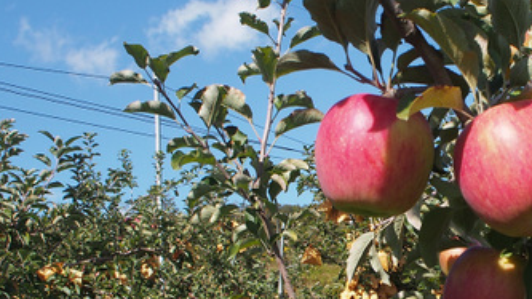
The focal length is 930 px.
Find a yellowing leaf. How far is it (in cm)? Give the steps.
Position in the image: (433, 101)
Edges: (398, 111), (460, 93)
Size in the image = √((460 - 398)² + (111 - 93)²) = 65 px
True size ≈ 4.3 cm
Distance from the camera = focal length × true size / size in the image = 930 × 4.3 / 65 = 61.5 cm
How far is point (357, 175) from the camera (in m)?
0.67
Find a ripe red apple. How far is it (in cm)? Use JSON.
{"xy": [521, 168], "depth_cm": 62.8}
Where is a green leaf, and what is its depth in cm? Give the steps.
Position in the image: (449, 40)
Edges: (420, 8), (478, 77)
Size in the image = √((478 - 420)² + (77 - 8)²) = 90 px
True size ≈ 6.0 cm
Distance from the camera = focal length × true size / size in the image = 930 × 6.0 / 90 = 62.0 cm
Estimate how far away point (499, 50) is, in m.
0.67
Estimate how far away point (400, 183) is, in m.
0.66
